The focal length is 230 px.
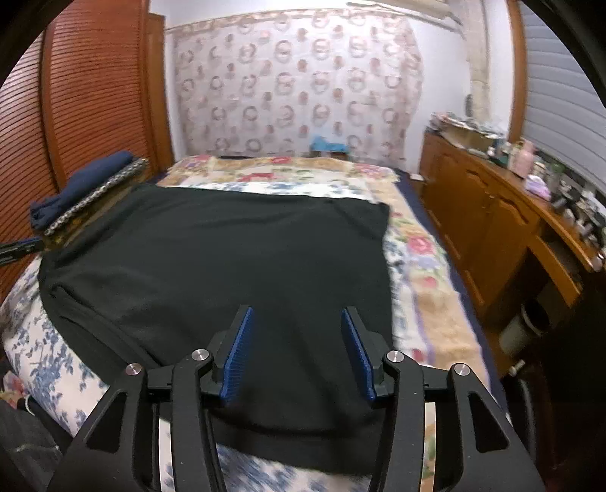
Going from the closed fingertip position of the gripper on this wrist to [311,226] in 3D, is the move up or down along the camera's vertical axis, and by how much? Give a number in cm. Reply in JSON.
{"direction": "up", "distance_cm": 6.7}

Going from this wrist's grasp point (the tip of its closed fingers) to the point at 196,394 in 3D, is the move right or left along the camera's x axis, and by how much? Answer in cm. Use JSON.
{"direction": "left", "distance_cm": 3.2}

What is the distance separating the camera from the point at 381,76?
1447 millimetres

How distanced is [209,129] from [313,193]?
1.58 meters

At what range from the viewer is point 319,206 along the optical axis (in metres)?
0.32

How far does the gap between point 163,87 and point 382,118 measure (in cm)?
207.0

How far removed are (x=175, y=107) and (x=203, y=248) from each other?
2.35 m

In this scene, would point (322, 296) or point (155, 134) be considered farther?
point (155, 134)

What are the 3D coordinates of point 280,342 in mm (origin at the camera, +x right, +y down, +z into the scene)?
(-12, 70, 169)

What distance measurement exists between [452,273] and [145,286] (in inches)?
30.97

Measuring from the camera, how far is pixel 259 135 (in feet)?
6.37

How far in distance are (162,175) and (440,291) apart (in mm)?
1501

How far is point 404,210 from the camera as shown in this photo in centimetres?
92.3

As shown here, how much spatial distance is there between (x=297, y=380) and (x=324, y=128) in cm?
208.0

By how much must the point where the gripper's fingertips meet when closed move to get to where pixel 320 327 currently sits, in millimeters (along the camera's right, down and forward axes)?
(18, 21, 42)

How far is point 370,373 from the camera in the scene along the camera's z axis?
70mm

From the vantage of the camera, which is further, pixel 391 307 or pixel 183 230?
pixel 183 230

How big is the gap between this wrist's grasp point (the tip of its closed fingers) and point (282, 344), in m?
0.05

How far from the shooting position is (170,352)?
161 mm

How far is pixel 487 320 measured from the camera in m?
0.93

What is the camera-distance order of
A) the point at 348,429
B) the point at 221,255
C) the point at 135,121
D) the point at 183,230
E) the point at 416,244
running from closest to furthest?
the point at 348,429 < the point at 221,255 < the point at 183,230 < the point at 416,244 < the point at 135,121

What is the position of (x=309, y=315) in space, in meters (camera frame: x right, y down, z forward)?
(0.010, 0.051, 0.182)

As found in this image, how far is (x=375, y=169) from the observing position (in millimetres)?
1314

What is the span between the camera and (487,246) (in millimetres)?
941

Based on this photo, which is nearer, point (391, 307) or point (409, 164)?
point (391, 307)

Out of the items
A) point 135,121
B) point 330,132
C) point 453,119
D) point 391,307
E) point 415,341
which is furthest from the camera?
point 330,132

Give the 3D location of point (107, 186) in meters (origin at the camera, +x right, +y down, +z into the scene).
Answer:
(-0.400, -0.139, 0.360)
